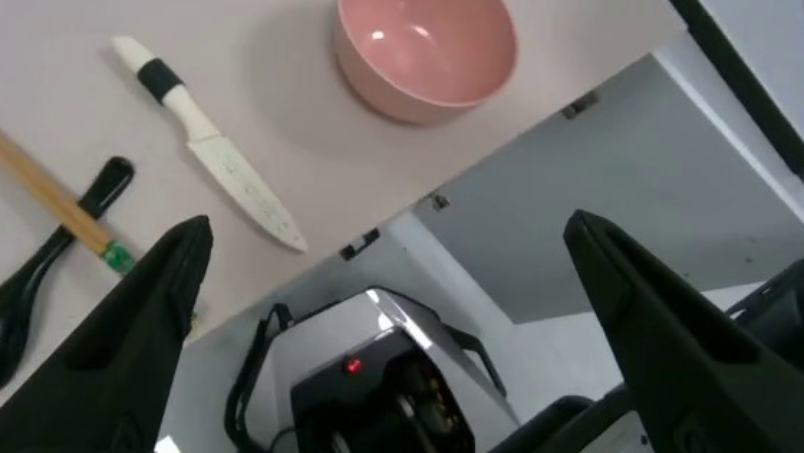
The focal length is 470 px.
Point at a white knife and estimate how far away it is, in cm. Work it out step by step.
Location: (211, 145)
Edges: (121, 36), (296, 249)
Apparent size = √((296 − 121)² + (249 − 36)²) = 276 px
Actual size ≈ 19.9 cm
Depth = focal length × actual size ÷ apparent size = 470 × 19.9 ÷ 276 = 33.9 cm
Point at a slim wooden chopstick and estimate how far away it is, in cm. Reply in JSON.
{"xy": [10, 156], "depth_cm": 29.5}
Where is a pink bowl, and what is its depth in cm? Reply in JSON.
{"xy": [425, 43], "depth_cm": 41.4}
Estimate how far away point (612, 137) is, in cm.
67.9
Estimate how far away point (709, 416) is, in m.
0.08
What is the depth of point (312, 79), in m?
0.39
